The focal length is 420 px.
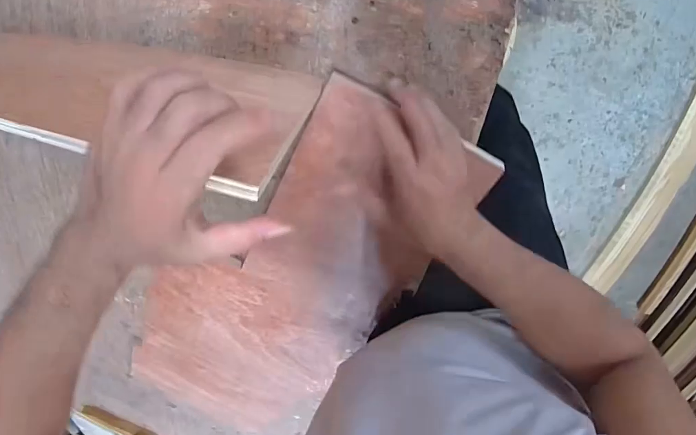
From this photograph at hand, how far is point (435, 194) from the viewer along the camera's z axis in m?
0.372

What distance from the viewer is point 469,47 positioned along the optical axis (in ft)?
1.201

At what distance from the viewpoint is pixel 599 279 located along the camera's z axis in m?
1.413

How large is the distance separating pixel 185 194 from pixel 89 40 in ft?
1.152

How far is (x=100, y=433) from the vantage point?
134.2 centimetres

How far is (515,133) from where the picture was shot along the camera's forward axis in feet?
2.713

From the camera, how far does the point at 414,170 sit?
369 millimetres

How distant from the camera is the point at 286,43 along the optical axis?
392 millimetres

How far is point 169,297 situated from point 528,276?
21.78 inches

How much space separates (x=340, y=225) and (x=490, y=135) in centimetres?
39.2

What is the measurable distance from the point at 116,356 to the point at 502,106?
3.563ft

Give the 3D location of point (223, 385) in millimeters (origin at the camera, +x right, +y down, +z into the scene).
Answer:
(-253, 355, 808)

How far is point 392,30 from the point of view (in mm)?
367

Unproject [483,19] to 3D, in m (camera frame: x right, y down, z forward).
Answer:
(0.129, -0.181, 0.347)

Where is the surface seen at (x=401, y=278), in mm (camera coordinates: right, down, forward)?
(70, 80, 547)

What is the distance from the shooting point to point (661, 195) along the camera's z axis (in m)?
1.178
